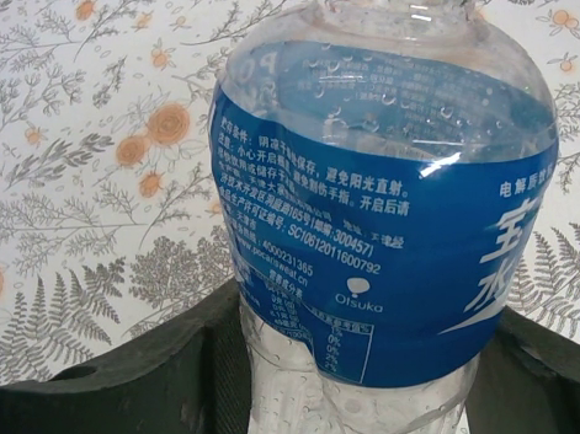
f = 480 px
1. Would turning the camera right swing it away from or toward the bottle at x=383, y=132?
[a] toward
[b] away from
[a]
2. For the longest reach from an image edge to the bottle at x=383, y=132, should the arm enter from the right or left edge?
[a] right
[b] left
[b]
